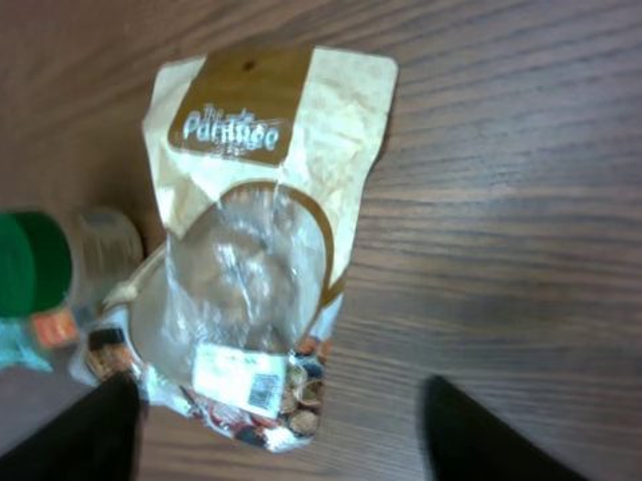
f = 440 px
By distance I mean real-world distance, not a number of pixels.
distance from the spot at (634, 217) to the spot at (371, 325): 129 millimeters
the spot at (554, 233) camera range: 203 millimeters
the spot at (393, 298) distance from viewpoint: 234 millimeters
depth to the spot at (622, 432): 198 millimeters
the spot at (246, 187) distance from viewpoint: 226 millimeters
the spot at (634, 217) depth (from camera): 191 millimeters
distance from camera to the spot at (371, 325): 240 millimeters
